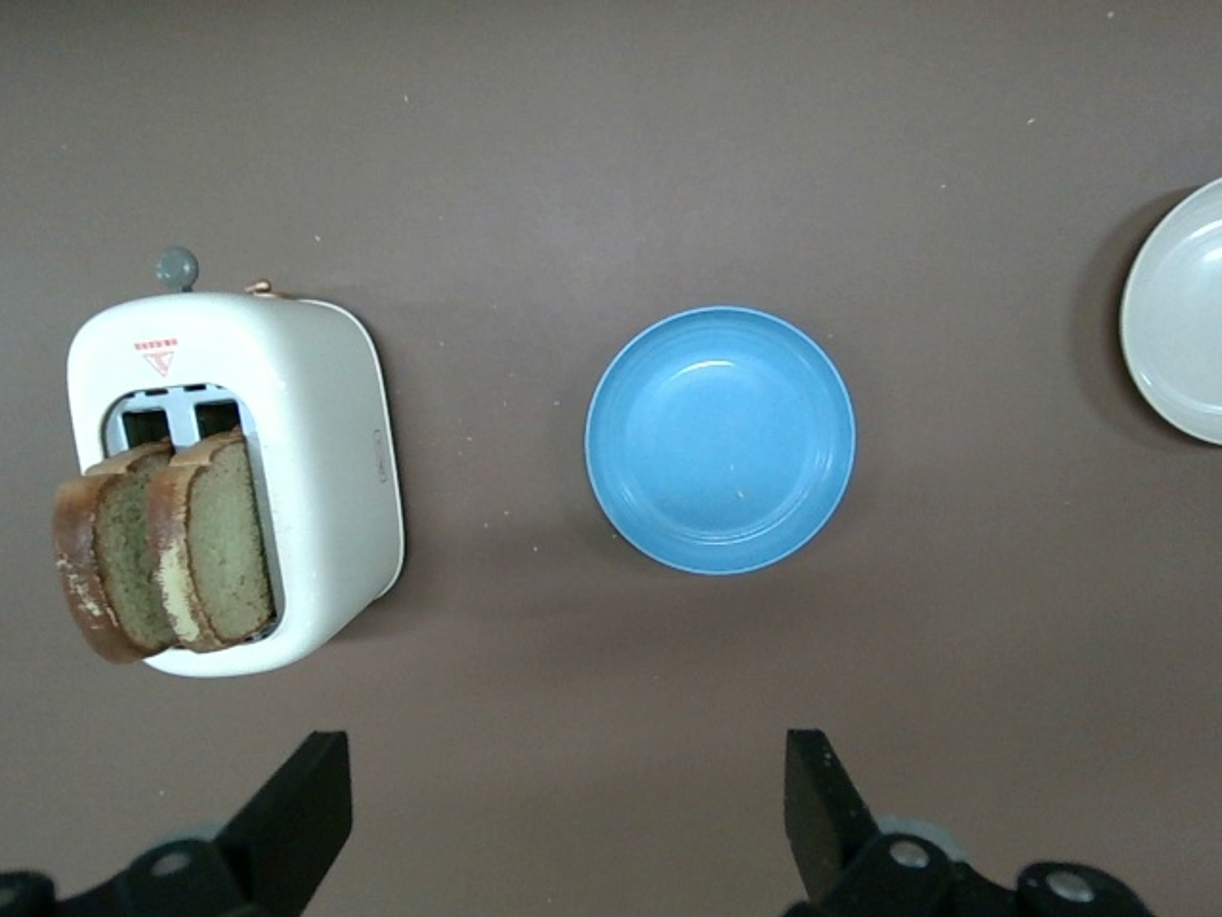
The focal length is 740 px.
When you look at this picture and think about how far things are from the camera, which would you say is nearer, the blue plate or the bread slices? Tell me briefly.
The bread slices.
Ignore everything else; how wide is the blue plate in centimeters? Tell me briefly.
Around 20.0 centimetres across.
